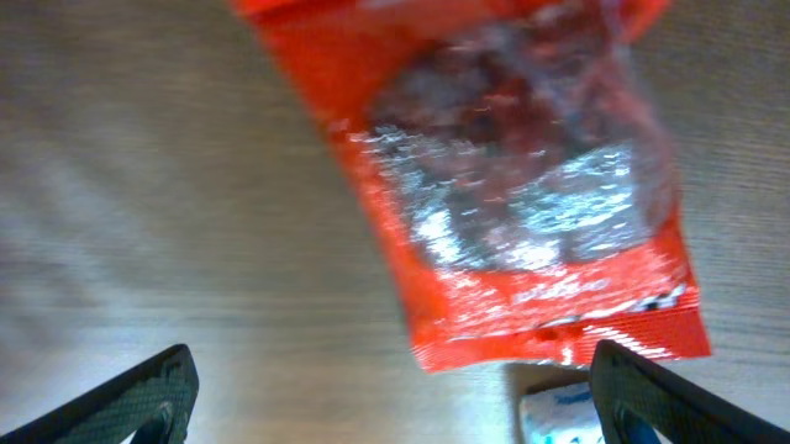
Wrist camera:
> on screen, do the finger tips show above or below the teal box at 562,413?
The finger tips appear above the teal box at 562,413 in the photo.
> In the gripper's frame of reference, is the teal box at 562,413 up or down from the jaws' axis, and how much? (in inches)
Move the gripper 3.7 in down.
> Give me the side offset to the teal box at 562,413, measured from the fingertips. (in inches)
That's 3.2 in to the right.
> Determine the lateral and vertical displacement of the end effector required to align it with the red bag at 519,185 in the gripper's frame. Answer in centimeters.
Move 3.4 cm to the right and 3.3 cm up.
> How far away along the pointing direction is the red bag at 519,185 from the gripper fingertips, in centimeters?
Roughly 3.1 cm.
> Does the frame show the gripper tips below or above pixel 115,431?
The gripper tips appear above pixel 115,431 in the frame.
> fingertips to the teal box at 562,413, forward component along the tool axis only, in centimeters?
Looks like 6.0 cm.
